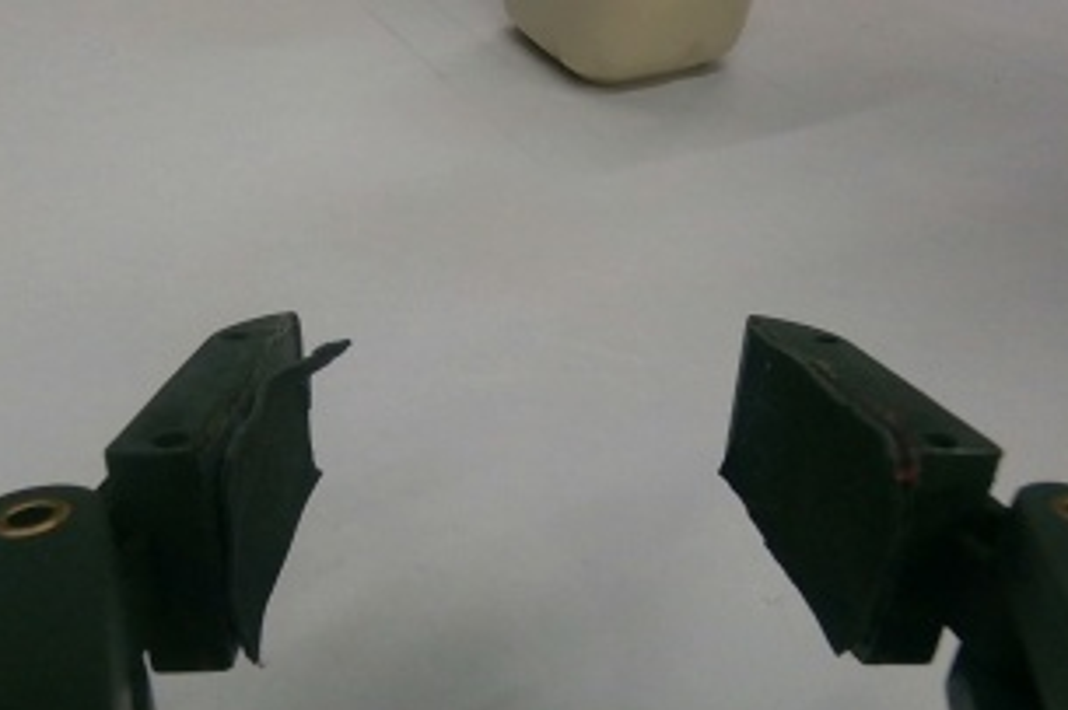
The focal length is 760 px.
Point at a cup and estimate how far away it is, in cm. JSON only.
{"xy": [632, 36], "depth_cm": 27.0}
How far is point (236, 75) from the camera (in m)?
0.28
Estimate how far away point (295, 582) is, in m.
0.14
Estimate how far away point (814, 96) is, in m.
0.29
